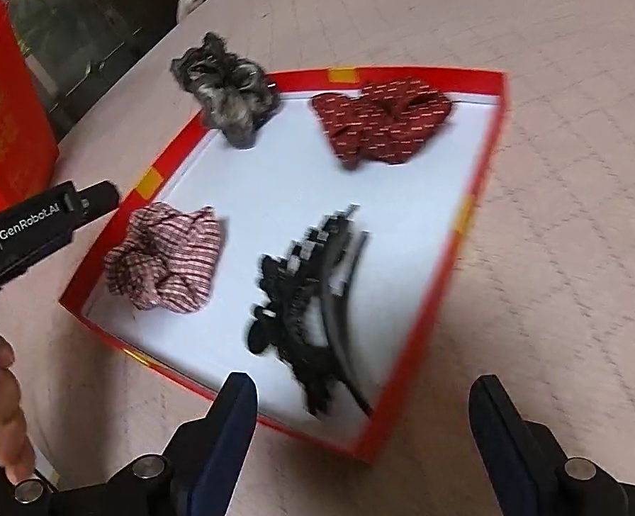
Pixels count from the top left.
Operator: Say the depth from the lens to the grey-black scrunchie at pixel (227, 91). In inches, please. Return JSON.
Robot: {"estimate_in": 12.7}
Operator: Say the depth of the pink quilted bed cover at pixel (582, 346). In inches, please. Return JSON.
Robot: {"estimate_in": 6.8}
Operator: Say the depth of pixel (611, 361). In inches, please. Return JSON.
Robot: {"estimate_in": 6.3}
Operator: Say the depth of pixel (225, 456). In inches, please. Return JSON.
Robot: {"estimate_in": 3.3}
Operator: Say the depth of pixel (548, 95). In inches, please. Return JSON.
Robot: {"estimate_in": 10.9}
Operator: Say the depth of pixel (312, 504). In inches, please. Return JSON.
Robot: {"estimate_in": 6.9}
